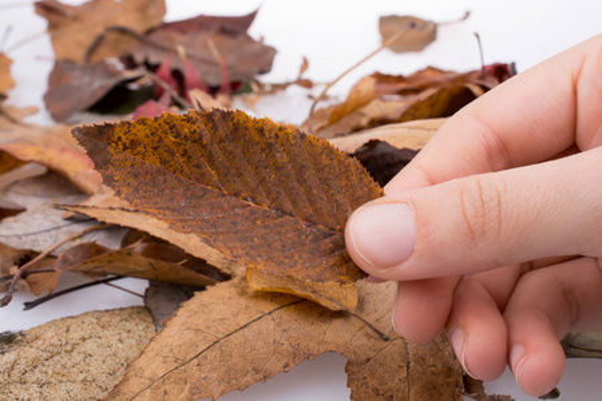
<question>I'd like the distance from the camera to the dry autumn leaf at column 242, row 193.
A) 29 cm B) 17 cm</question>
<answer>B) 17 cm</answer>
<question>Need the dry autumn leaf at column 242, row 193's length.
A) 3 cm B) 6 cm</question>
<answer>B) 6 cm</answer>
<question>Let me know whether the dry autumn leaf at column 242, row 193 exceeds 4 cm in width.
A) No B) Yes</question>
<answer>A) No</answer>
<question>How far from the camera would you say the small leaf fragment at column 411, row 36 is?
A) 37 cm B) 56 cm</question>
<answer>A) 37 cm</answer>
